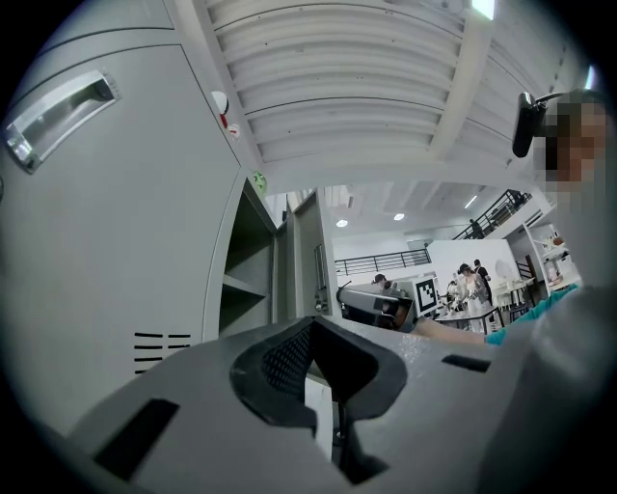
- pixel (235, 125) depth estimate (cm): 35.6
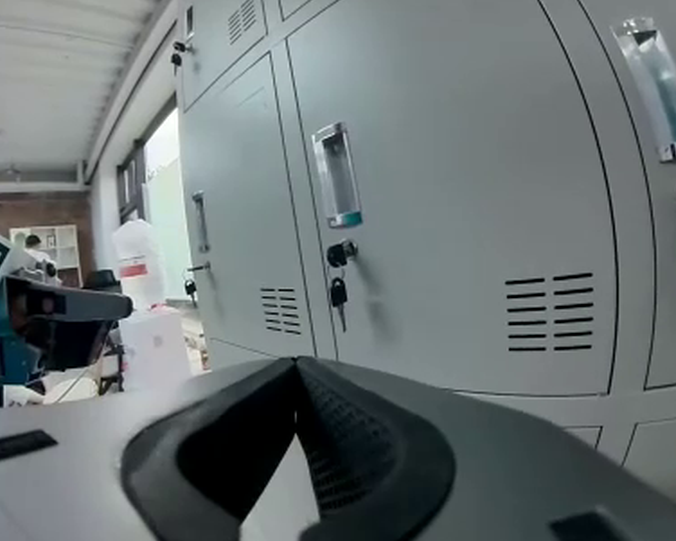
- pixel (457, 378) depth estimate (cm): 24.2
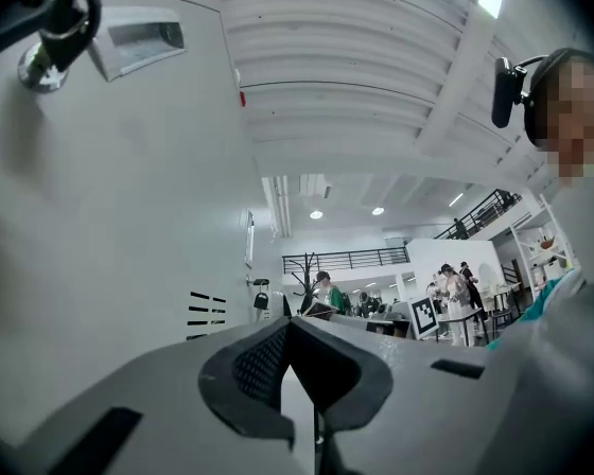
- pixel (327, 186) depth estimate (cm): 480.7
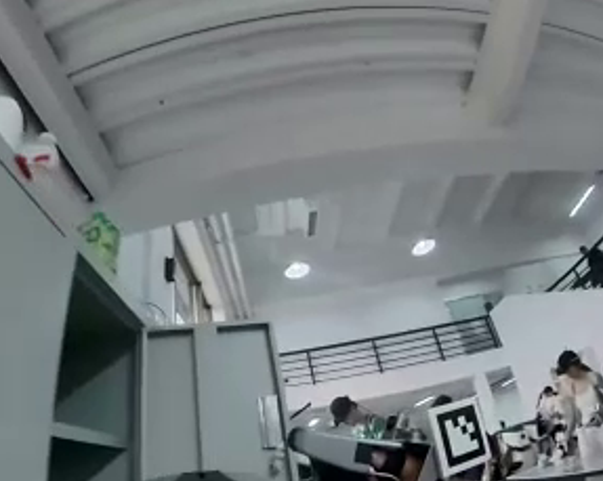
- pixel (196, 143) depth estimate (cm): 147.0
